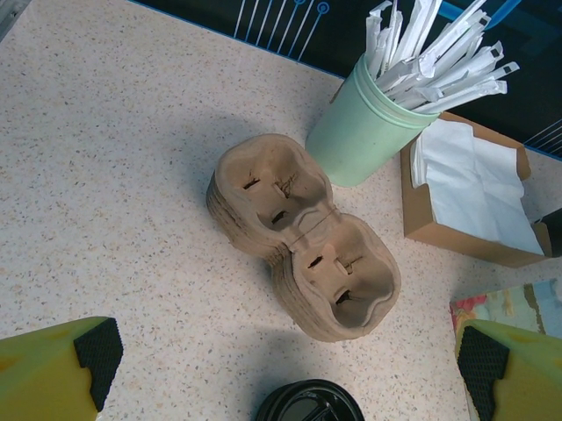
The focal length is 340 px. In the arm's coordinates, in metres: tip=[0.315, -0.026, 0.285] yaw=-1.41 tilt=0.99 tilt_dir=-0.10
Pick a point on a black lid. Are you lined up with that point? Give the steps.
Black lid: at (309, 399)
Going straight down, the gripper lands at: (183, 367)
Gap right in the image: about 0.106 m
Gap up in the image: about -0.025 m
Image right, in the arm's axes = (cos(yaw), sin(yaw)) = (cos(-1.41), sin(-1.41)) = (0.160, -0.987)
Image up, in the arm's axes = (-sin(yaw), cos(yaw)) = (0.987, 0.160)
Move = gap right * image right + gap up * image up = 0.106 * (0.160, -0.987) + (-0.025) * (0.987, 0.160) = (-0.008, -0.109) m
Goal = tip + move = (0.315, -0.026) + (-0.008, -0.109) = (0.307, -0.135) m
Distance to move = sqrt((-0.008)^2 + (-0.109)^2) = 0.109 m
Lined up (within 0.02 m)? 0.109 >= 0.02, so no
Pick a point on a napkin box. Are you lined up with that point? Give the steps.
Napkin box: at (422, 228)
Going straight down, the gripper lands at: (183, 367)
Gap right in the image: about 0.281 m
Gap up in the image: about 0.172 m
Image right, in the arm's axes = (cos(yaw), sin(yaw)) = (cos(-1.41), sin(-1.41)) = (0.160, -0.987)
Image up, in the arm's axes = (-sin(yaw), cos(yaw)) = (0.987, 0.160)
Move = gap right * image right + gap up * image up = 0.281 * (0.160, -0.987) + 0.172 * (0.987, 0.160) = (0.215, -0.250) m
Goal = tip + move = (0.315, -0.026) + (0.215, -0.250) = (0.530, -0.276) m
Distance to move = sqrt(0.215^2 + (-0.250)^2) = 0.330 m
Lined up (within 0.02 m)? 0.330 >= 0.02, so no
